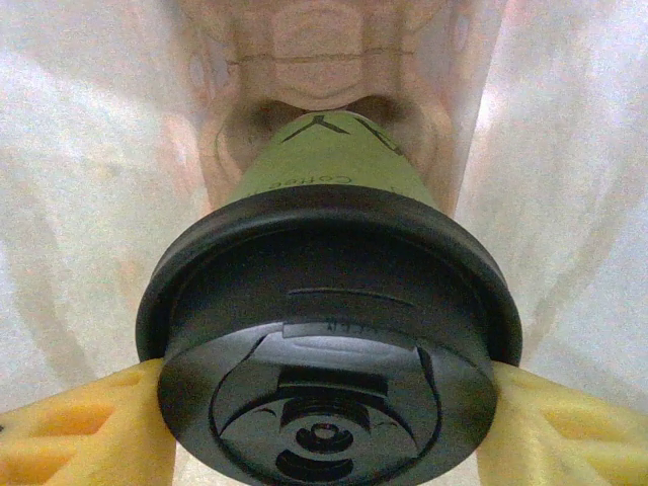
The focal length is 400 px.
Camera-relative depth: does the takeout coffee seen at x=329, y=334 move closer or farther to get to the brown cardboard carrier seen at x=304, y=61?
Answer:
farther
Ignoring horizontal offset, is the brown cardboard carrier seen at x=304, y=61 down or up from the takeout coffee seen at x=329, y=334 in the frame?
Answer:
up
